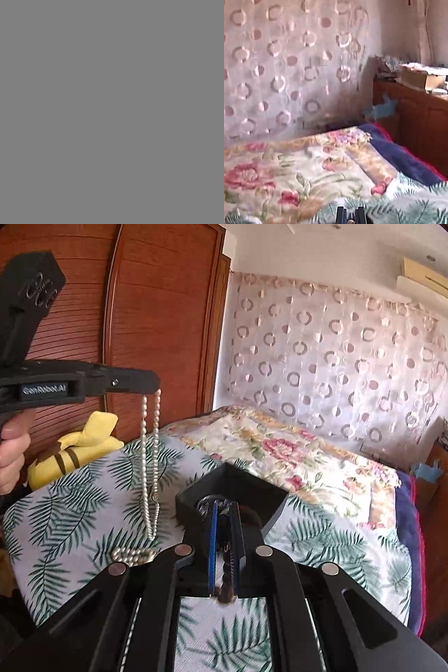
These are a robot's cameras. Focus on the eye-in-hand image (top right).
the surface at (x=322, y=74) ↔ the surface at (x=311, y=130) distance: 0.54 meters
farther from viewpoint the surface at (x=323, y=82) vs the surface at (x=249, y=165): the surface at (x=323, y=82)
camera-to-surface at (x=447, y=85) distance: 1.80 meters
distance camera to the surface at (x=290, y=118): 2.18 meters
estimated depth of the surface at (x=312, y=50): 2.08 meters
